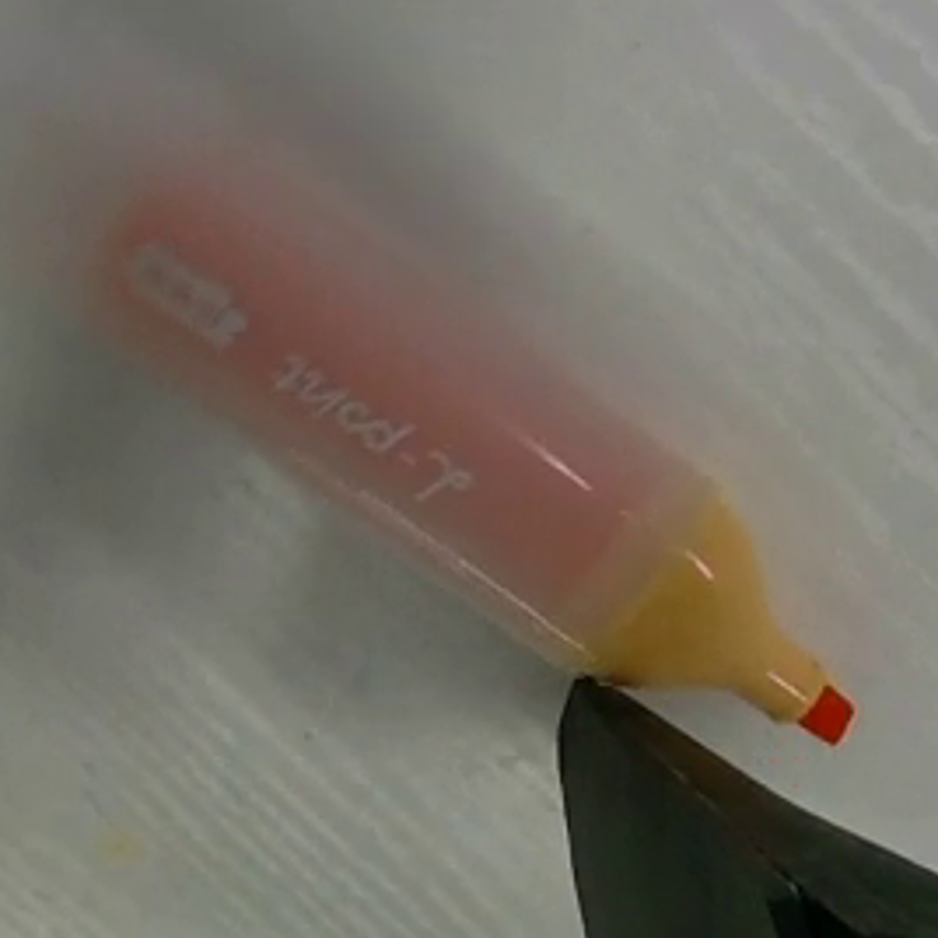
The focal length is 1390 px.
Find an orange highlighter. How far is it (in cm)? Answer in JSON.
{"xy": [243, 278], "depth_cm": 13.4}
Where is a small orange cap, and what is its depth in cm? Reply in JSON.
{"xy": [824, 722], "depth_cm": 14.2}
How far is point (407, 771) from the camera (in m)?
0.160
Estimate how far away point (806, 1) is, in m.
0.120
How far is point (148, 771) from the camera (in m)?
0.169
